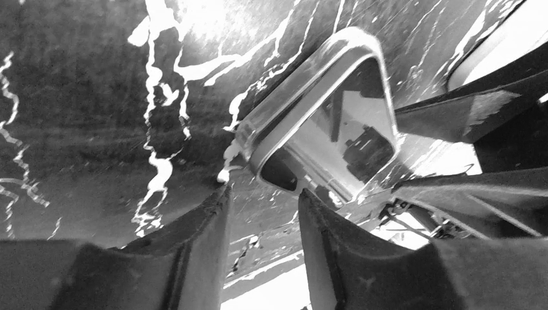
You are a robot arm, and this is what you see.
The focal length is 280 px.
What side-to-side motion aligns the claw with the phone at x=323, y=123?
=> Right 0.026 m.
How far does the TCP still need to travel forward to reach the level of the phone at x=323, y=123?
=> 0.007 m.
